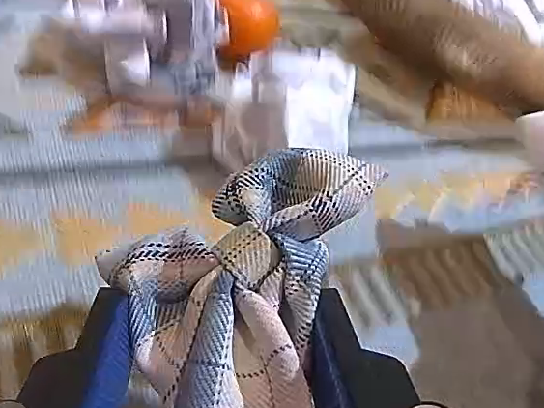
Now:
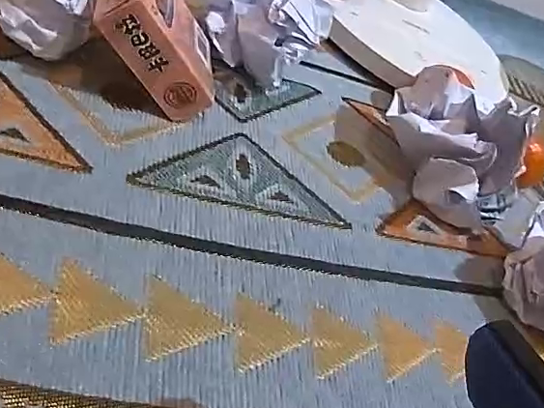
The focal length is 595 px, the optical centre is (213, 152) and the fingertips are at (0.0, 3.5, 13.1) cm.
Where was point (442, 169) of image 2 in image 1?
[118, 53]
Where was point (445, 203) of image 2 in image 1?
[127, 85]
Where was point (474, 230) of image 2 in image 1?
[183, 104]
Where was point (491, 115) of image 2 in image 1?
out of view
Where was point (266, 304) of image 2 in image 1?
out of view
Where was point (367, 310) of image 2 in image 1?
[42, 206]
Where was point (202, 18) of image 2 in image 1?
out of view
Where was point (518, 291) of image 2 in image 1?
[232, 152]
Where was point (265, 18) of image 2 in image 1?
out of view
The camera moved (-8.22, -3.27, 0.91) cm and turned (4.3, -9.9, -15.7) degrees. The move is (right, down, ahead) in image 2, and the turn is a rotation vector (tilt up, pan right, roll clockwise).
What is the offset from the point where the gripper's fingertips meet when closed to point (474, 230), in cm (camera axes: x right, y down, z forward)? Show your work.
In image 1: (183, 104)
Lens distortion: too large to triangulate
Estimated depth ≈ 25.4 cm
Right of the camera ≈ 12.1 cm
Down from the camera ≈ 3.6 cm
Offset = (right, down, depth) − fingertips = (12.1, 3.6, 25.4) − (0.0, 3.5, 13.1) = (12.1, 0.1, 12.3) cm
Would closing now pinch that exact spot? no
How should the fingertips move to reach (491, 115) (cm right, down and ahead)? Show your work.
In image 1: out of view, so can't triangulate
Estimated depth ≈ 23.2 cm
Right of the camera ≈ 11.8 cm
Down from the camera ≈ -1.5 cm
Offset = (right, down, depth) − fingertips = (11.8, -1.5, 23.2) − (0.0, 3.5, 13.1) = (11.8, -5.0, 10.1) cm
Would closing now pinch that exact spot? no
